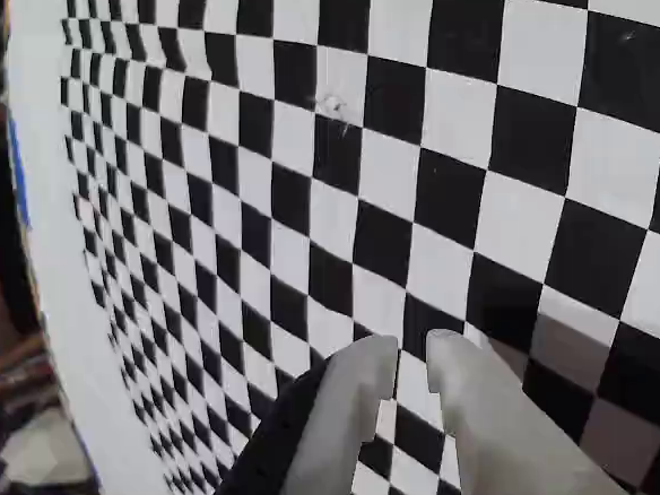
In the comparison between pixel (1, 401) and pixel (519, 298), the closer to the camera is pixel (519, 298).
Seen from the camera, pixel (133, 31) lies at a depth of 9.9 inches.
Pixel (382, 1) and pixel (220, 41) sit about 3.0 inches from each other.
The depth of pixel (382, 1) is 5.6 inches.
